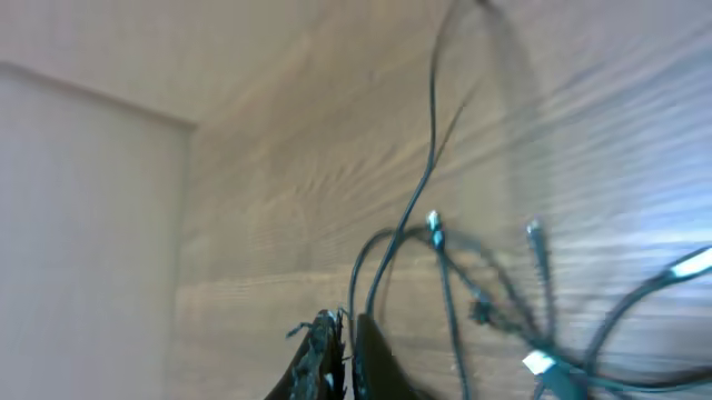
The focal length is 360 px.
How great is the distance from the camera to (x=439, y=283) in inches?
12.66

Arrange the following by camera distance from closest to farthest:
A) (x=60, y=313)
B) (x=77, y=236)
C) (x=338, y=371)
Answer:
(x=338, y=371)
(x=60, y=313)
(x=77, y=236)

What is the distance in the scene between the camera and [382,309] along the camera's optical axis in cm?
36.6

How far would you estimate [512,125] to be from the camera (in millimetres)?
295

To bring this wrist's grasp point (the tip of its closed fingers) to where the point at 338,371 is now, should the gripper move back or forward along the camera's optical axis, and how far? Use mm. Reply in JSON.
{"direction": "back", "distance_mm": 30}

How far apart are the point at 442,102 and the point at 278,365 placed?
39.1 cm

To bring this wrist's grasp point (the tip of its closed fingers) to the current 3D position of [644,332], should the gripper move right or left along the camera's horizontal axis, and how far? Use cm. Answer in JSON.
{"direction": "right", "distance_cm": 17.5}

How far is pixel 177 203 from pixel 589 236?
2.843 feet

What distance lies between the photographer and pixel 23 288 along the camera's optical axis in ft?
2.148

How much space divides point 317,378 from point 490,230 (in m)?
0.262

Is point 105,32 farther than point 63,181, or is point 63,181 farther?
point 63,181

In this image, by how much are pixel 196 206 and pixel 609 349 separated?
0.775 m

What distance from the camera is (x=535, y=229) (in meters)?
0.269

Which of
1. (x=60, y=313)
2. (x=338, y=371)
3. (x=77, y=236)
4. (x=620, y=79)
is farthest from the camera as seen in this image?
(x=77, y=236)

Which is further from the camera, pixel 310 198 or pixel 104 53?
pixel 104 53

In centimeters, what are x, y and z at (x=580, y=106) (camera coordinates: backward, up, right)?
(-25.9, 6.6, 16.4)

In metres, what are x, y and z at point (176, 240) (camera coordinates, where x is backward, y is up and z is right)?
(-0.856, -0.102, -0.421)

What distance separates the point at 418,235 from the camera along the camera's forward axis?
0.347 meters

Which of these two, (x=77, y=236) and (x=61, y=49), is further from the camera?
(x=77, y=236)

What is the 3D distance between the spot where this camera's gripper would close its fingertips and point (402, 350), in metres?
0.273

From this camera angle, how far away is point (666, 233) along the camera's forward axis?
21.4 centimetres

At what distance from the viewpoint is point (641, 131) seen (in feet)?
0.755

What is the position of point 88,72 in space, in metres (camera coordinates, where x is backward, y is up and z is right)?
(-0.671, 0.235, -0.496)

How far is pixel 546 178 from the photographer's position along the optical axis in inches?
10.58

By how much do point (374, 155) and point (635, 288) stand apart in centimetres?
26.2

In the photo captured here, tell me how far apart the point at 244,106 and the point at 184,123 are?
26.6cm

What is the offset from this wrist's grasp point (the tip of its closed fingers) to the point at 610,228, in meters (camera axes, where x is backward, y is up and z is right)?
(-0.140, 0.015, 0.169)
